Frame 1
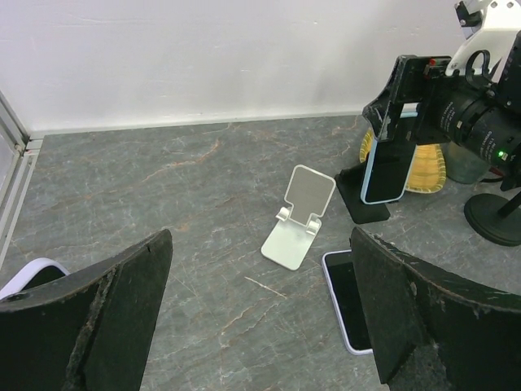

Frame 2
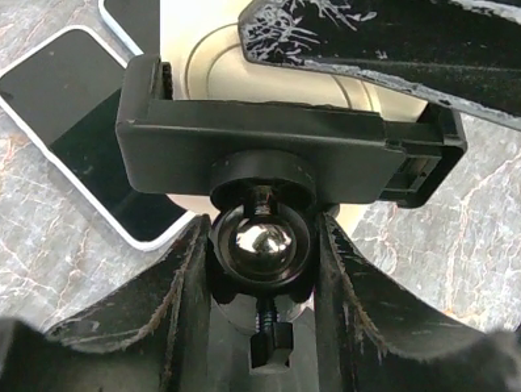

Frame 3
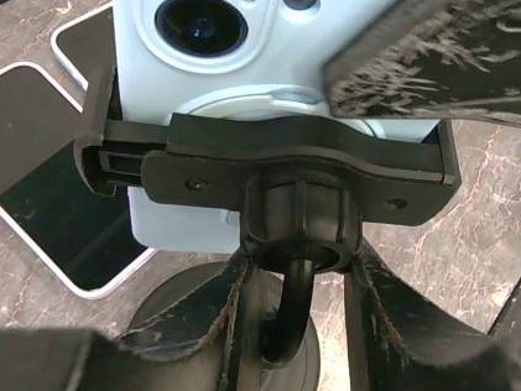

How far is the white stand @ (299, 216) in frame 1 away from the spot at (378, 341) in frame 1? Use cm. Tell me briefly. About 38.5 centimetres apart.
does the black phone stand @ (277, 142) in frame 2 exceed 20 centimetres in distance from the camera Nope.
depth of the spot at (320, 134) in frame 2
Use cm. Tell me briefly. Looks like 12.1 centimetres.
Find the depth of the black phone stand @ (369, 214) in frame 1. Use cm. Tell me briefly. 56.4 centimetres, roughly.
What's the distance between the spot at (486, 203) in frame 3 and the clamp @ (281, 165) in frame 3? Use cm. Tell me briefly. It's about 29.7 centimetres.
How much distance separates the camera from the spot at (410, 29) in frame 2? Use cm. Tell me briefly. 10.5 centimetres, roughly.
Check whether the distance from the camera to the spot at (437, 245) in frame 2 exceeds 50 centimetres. Nope.
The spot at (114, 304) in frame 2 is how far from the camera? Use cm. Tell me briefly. Somewhere near 8.5 centimetres.
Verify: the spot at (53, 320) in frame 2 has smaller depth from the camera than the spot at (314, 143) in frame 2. Nope.
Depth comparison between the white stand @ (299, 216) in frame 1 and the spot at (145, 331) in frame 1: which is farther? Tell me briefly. That would be the white stand @ (299, 216) in frame 1.
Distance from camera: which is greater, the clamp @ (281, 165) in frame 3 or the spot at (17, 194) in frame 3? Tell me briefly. The spot at (17, 194) in frame 3 is the farther one.
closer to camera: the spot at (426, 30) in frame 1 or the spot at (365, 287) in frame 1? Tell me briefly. the spot at (365, 287) in frame 1
